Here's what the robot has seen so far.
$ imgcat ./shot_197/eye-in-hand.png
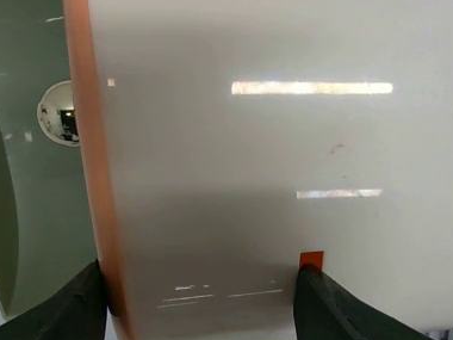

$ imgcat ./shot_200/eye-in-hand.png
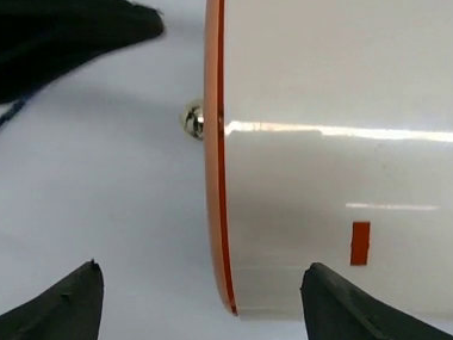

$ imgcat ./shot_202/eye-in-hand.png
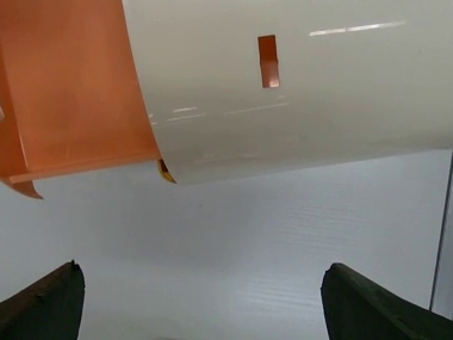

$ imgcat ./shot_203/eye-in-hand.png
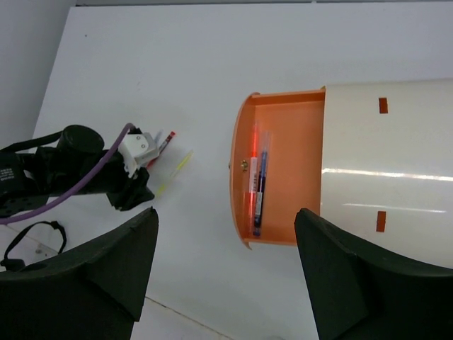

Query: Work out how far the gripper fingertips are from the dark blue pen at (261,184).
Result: 0.225 m
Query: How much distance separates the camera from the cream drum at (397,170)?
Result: 0.253 m
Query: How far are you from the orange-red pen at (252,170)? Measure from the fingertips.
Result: 0.232 m
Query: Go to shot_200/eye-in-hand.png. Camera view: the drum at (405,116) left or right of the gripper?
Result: Right
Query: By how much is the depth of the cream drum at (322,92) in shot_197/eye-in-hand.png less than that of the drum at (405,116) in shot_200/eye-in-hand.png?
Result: 0.067 m
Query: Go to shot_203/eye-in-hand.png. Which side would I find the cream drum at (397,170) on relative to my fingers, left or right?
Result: Right
